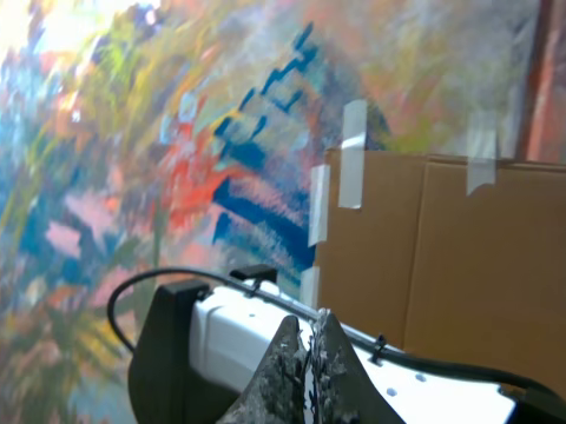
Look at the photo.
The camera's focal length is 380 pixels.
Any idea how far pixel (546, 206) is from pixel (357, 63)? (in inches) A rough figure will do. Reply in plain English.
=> The estimated distance from pixel (357, 63) to pixel (546, 206) is 18 in.
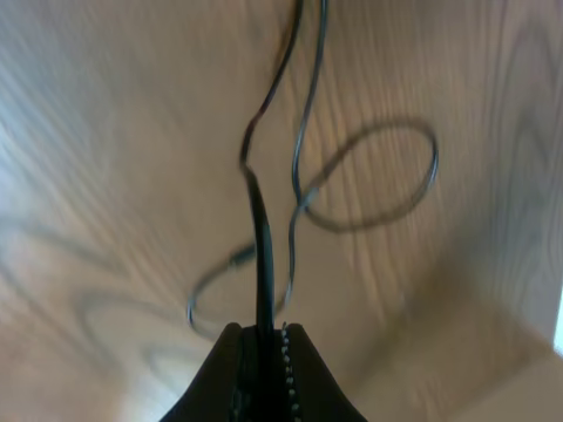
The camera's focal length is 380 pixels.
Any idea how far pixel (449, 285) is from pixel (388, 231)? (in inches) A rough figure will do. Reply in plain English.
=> The estimated distance from pixel (388, 231) to pixel (449, 285) is 7 in.
